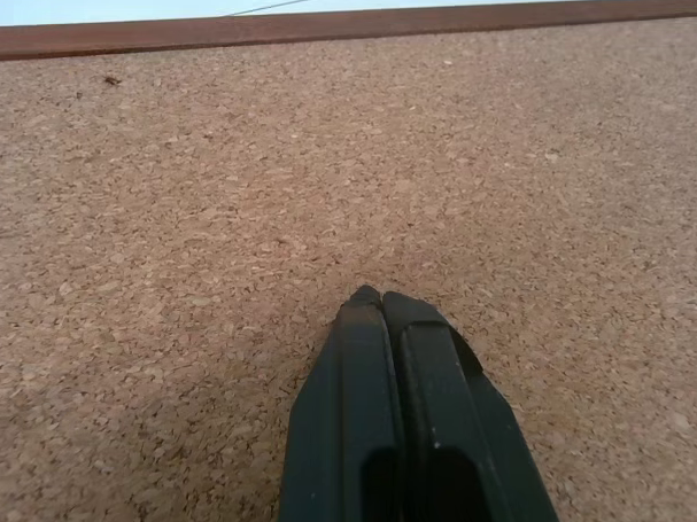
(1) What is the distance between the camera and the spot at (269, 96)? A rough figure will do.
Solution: 0.15 m.
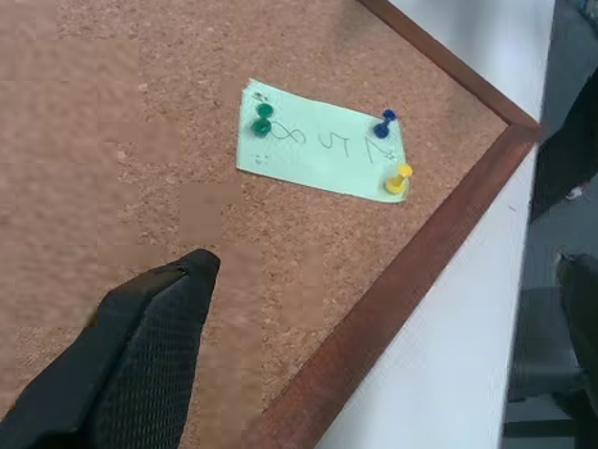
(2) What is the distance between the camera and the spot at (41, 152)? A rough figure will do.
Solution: 0.17 m.
